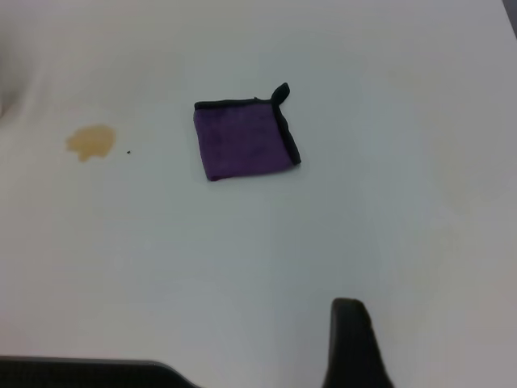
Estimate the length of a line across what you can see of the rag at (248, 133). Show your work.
Actual span ≈ 11.0 cm
Edges: (199, 144), (287, 126)
Span in the image = √((287 - 199)² + (144 - 126)²) = 90 px
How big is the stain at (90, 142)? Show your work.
Actual span ≈ 5.9 cm
Edges: (66, 148), (115, 137)
Span in the image = √((115 - 66)² + (148 - 137)²) = 50 px
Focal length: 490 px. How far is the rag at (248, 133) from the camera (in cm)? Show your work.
Depth = focal length × actual span / span in the image = 490 × 11.0 / 90 = 59.9 cm
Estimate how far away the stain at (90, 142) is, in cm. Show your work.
Depth = focal length × actual span / span in the image = 490 × 5.9 / 50 = 57.8 cm
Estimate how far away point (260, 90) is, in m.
0.641
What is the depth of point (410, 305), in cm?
48.8
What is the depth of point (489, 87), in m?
0.644
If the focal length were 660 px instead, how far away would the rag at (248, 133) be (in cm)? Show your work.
Depth = focal length × actual span / span in the image = 660 × 11.0 / 90 = 80.7 cm
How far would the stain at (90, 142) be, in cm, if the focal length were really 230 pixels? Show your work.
Depth = focal length × actual span / span in the image = 230 × 5.9 / 50 = 27.1 cm
